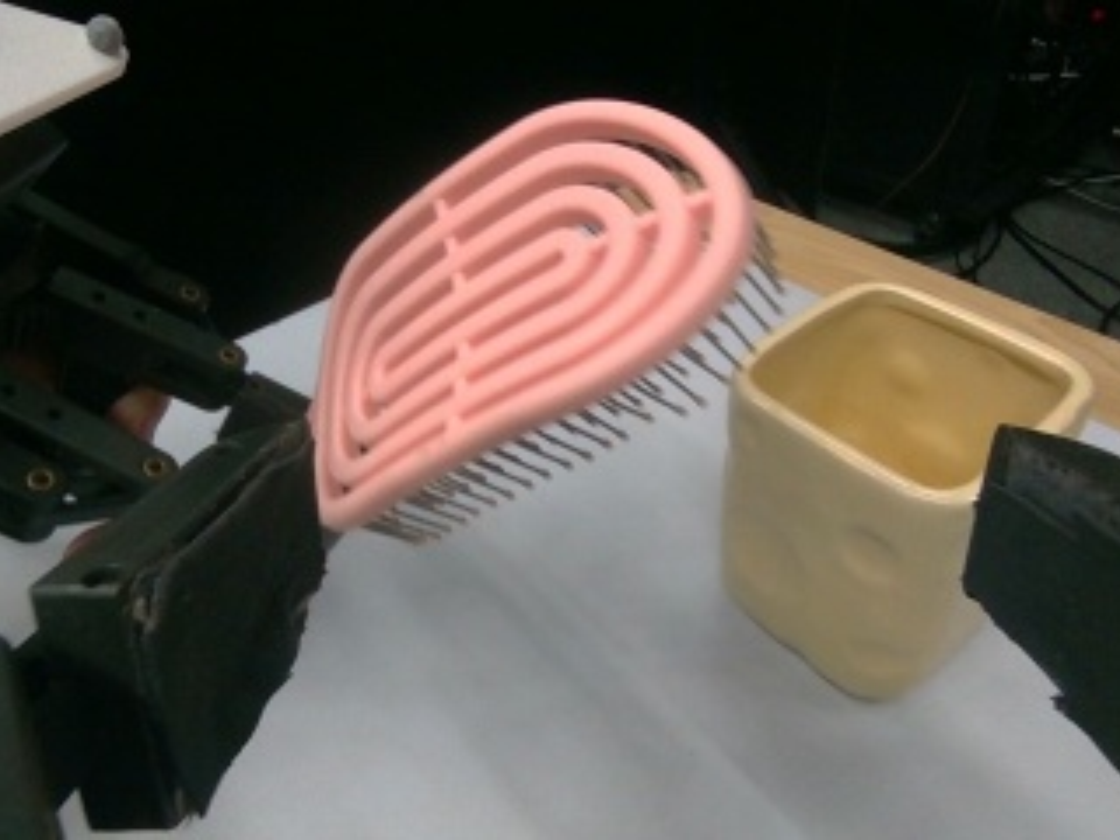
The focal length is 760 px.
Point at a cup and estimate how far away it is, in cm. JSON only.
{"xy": [876, 509], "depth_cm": 20.1}
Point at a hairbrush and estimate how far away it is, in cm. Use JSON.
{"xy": [526, 299], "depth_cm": 14.6}
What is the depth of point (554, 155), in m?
0.151
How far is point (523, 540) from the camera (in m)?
0.333
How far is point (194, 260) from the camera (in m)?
1.037
